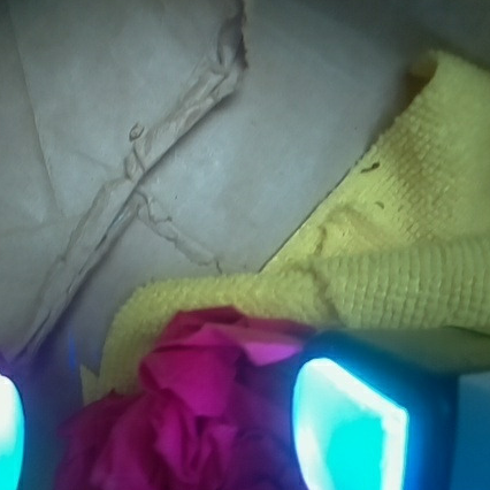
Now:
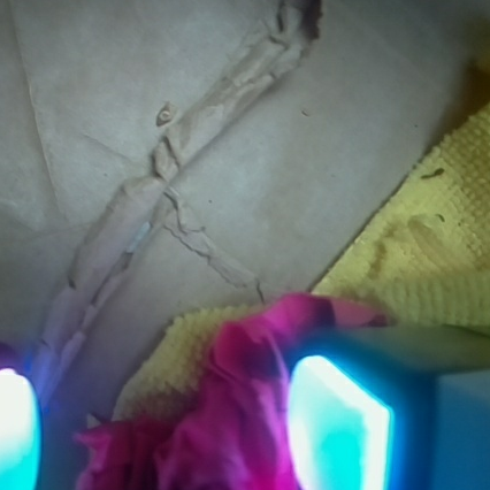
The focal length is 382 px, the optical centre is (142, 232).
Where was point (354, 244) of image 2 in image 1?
[301, 228]
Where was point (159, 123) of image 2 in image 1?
[131, 138]
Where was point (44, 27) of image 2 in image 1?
[45, 72]
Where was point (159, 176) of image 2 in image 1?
[129, 178]
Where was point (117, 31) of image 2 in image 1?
[99, 71]
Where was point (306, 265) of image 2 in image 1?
[257, 246]
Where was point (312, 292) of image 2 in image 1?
[263, 269]
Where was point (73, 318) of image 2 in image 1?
[68, 287]
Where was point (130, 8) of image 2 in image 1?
[108, 53]
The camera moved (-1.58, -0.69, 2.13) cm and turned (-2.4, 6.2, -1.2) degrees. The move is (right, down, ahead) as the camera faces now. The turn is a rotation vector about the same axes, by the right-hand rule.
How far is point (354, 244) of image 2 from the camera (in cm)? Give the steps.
Same point in image 1: (301, 228)
Lens distortion: too large to triangulate
Depth by eye ≈ 8.1 cm
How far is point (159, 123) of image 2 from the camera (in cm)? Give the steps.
Same point in image 1: (131, 138)
Lens distortion: small
With the camera's turn undone = (131, 138) rotated by (2.4, -6.2, 1.2) degrees = (91, 119)
Parallax in x = 91 - 159 = -68 px
Pixels from centre = 91 - 142 = -51 px
Depth = (focal length · move right - pixels from centre · move ahead) / parallax = (382 · (-1.58) - (-51) · 2.13) / (-68) = (-603.56 - (-108.63)) / (-68) = -494.93 / (-68) = 7.3 cm
